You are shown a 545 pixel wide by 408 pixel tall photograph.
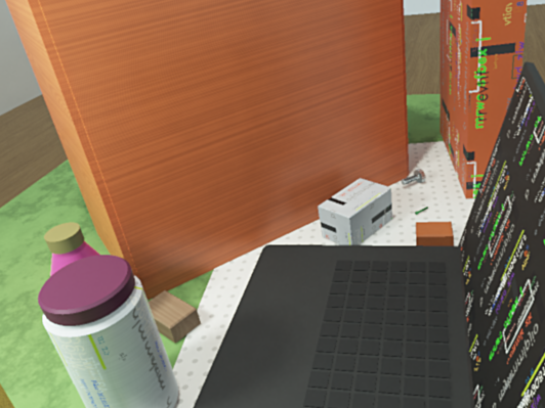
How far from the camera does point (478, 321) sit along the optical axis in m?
0.41

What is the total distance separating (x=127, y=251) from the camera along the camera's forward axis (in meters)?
0.55

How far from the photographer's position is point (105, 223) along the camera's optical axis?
0.58 metres

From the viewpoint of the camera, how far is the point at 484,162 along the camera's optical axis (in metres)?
0.62

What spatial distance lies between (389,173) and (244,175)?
22.0 cm

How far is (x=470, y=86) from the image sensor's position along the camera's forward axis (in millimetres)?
578

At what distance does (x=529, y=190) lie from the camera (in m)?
0.36

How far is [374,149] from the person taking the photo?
26.37 inches

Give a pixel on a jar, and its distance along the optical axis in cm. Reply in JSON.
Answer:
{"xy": [110, 344], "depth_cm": 37.7}

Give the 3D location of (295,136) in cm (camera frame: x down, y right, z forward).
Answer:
(-7.6, 2.6, 60.0)

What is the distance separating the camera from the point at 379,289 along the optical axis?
1.684 feet

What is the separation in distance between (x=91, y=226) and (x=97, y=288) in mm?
390

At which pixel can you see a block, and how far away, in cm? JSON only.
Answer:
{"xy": [173, 316], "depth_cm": 51.5}

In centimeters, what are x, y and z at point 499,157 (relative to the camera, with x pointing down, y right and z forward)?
(-4.1, 19.9, 45.9)

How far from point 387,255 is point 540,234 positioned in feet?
0.81

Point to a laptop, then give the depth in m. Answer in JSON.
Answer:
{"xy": [449, 331], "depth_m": 0.453}

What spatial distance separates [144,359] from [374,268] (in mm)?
250
